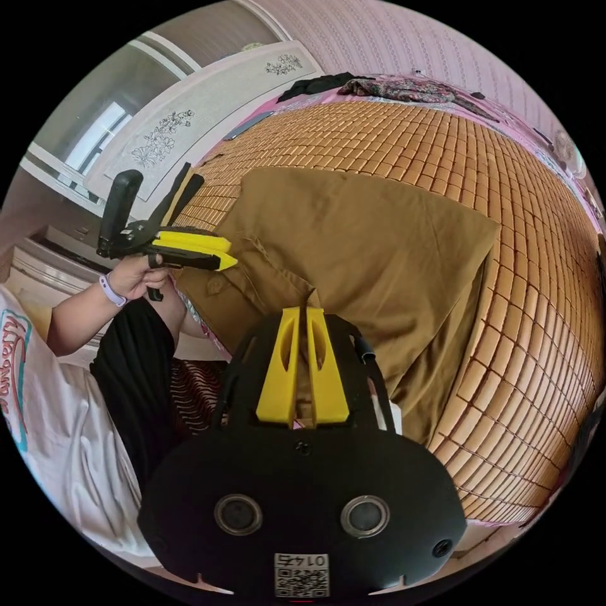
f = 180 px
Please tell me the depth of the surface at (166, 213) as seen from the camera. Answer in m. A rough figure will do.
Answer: Its depth is about 0.46 m.
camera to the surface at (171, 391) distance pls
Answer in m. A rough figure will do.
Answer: About 0.29 m from the camera.
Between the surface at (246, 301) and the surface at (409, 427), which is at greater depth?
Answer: It would be the surface at (246, 301).
